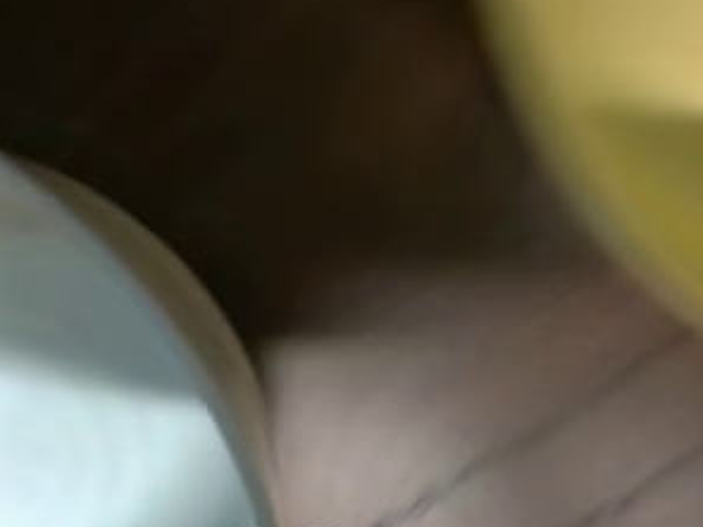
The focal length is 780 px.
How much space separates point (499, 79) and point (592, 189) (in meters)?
0.02

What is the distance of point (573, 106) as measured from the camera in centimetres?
12.0

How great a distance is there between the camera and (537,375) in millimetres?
130

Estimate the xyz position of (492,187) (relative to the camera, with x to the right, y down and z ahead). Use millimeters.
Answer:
(21, -11, 122)

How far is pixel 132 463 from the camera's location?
0.416 ft

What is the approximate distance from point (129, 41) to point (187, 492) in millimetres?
73

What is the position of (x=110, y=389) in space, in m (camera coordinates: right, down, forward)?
(-0.040, 0.021, 0.124)

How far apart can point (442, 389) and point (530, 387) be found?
1.5 centimetres

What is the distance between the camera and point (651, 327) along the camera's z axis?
129mm

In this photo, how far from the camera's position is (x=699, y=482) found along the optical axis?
0.447 ft

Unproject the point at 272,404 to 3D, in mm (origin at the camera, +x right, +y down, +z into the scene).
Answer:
(-13, 24, 129)

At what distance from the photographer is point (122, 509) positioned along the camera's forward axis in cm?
12.8

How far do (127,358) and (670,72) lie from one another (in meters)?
0.09

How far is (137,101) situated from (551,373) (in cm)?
7.9

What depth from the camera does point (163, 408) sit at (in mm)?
125

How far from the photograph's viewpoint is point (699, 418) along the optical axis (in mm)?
134

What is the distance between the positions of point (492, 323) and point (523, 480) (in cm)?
2.9

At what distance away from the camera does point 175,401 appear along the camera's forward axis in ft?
0.41
